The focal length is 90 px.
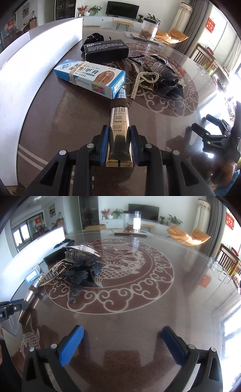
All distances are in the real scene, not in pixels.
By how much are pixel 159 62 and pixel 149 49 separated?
0.702ft

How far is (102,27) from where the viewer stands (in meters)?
1.98

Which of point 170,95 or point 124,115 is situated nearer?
point 124,115

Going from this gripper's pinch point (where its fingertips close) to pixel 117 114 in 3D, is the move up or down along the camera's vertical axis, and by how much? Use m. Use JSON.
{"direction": "up", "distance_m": 0.022}

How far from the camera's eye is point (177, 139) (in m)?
0.14

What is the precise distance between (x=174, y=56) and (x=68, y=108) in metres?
0.51

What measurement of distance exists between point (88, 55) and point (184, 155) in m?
0.29

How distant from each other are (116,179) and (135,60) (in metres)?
0.28

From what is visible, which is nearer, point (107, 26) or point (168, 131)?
point (168, 131)

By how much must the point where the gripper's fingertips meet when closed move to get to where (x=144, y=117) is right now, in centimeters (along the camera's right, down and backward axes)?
(4.5, -1.3, -2.3)

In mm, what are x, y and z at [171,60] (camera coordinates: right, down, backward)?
(232, -188, -318)

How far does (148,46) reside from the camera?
13.59 inches

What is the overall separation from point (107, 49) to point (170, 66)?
15.3cm

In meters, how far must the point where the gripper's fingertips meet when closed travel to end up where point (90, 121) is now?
0.04

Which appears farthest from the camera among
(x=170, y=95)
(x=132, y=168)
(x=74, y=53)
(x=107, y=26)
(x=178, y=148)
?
(x=107, y=26)

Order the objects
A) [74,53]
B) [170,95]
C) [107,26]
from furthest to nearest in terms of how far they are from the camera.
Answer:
[107,26], [74,53], [170,95]

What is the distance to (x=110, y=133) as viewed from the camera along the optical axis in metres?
0.11

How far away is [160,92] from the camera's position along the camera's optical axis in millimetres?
175

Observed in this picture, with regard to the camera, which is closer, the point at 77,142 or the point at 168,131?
the point at 77,142

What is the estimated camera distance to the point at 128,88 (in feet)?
0.59

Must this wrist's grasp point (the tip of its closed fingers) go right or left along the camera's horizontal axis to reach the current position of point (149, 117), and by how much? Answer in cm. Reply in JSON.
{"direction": "right", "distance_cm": 5.5}

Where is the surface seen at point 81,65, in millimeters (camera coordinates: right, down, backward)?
(-66, -72, -150)

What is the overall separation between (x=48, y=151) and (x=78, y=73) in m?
0.13

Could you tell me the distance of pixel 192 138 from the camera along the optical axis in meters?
0.15

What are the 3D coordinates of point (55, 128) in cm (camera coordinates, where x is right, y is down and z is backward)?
(-9.5, 3.7, -11.5)

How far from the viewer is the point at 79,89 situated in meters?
0.16

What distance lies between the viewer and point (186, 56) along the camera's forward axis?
0.47 meters
